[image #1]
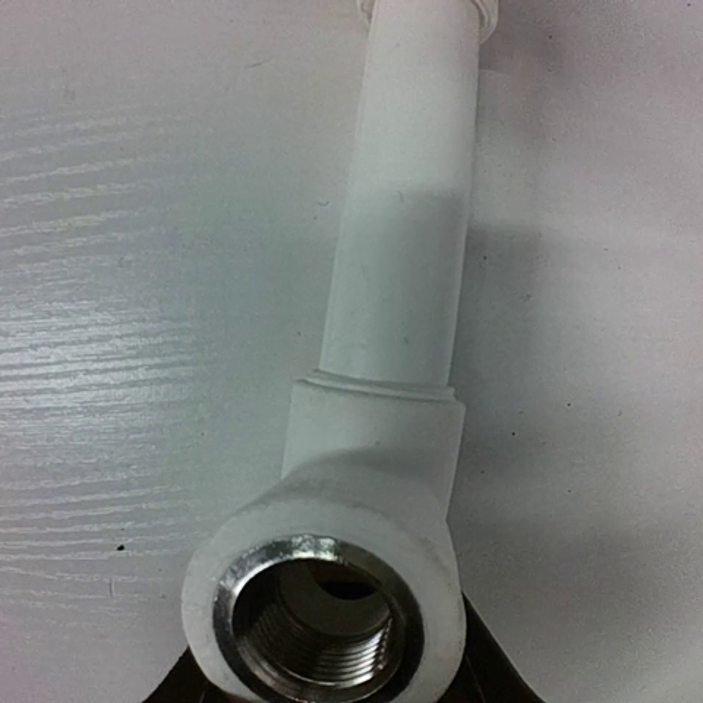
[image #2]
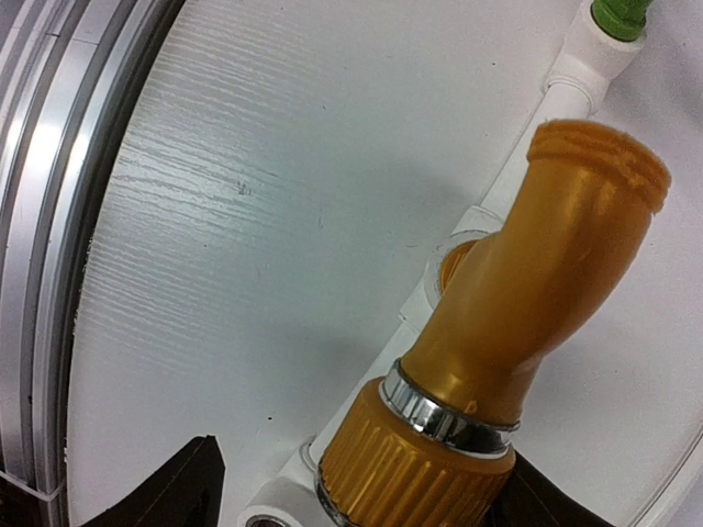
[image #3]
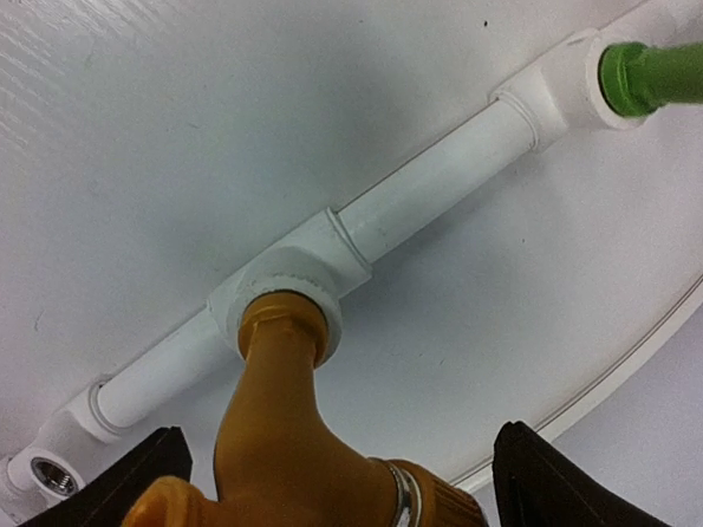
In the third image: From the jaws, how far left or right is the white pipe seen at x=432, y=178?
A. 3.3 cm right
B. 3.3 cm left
A.
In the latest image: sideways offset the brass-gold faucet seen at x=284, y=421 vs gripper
1.5 cm left
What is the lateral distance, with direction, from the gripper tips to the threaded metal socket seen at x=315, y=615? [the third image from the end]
0.6 cm left
